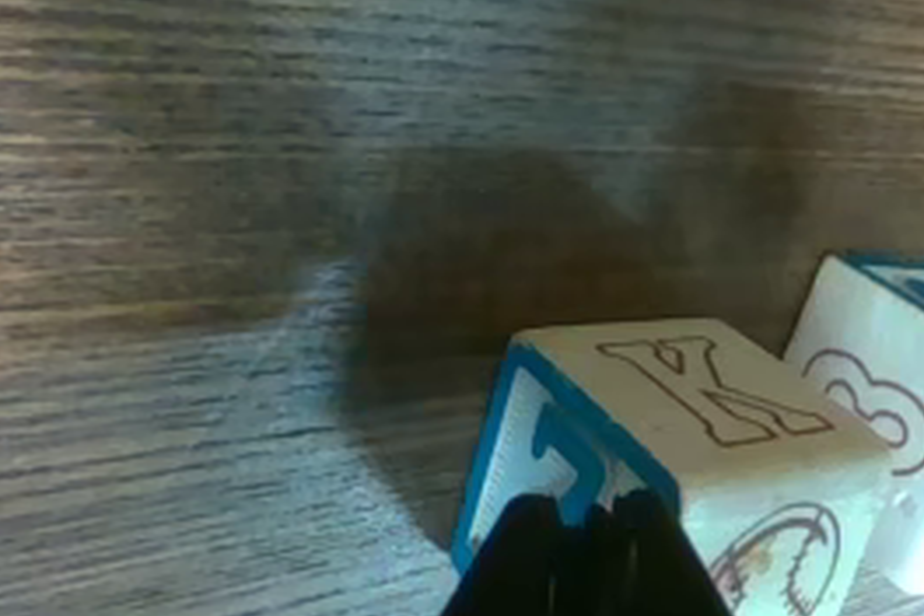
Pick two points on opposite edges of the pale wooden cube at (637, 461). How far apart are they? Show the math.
Actual span ≈ 4.0 cm
Edges: (491, 411), (865, 540)
Span in pixels = sqrt((865 - 491)^2 + (540 - 411)^2) = 396 px
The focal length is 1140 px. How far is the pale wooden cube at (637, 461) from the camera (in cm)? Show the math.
Depth = focal length * actual span / span in pixels = 1140 * 4.0 / 396 = 11.5 cm
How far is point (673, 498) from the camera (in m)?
0.10
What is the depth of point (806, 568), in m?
0.11
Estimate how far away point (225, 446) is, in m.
0.10
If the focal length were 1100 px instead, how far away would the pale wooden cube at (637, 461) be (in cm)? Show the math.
Depth = focal length * actual span / span in pixels = 1100 * 4.0 / 396 = 11.1 cm
